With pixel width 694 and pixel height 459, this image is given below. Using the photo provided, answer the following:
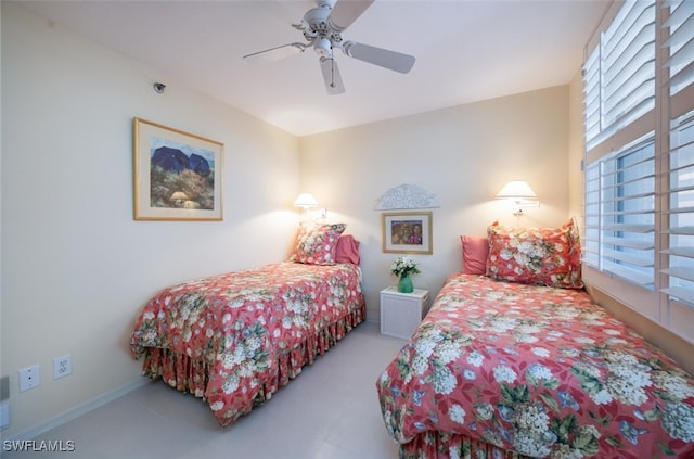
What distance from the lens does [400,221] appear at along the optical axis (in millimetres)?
3059

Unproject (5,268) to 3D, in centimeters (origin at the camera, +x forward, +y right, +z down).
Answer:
(142, -187, 21)

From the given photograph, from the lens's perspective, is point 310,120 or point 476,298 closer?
point 476,298

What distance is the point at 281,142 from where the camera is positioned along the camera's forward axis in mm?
3371

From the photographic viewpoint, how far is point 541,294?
1.79 meters

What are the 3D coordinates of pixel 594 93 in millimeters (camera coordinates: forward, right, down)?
(1553, 1493, -817)

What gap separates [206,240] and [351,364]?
176cm

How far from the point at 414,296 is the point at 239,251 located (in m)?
1.92

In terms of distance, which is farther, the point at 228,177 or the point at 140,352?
the point at 228,177

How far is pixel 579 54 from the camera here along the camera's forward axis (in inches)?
75.4

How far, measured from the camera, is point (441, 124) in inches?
111

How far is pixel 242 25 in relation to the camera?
162 centimetres

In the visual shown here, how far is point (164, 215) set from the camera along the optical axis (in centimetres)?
212

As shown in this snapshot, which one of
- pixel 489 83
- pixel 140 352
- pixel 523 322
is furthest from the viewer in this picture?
pixel 489 83

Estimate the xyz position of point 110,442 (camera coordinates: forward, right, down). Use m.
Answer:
(1.43, -1.32, 1.18)

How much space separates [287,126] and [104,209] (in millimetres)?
2123

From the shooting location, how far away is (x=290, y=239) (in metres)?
3.50

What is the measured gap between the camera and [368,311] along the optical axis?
3213 millimetres

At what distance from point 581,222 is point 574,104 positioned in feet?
3.50

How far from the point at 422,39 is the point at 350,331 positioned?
2.73 meters

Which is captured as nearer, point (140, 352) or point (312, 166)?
point (140, 352)

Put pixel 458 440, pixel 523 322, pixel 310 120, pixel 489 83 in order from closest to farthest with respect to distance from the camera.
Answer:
pixel 458 440 → pixel 523 322 → pixel 489 83 → pixel 310 120

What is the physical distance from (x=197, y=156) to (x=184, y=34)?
96 centimetres
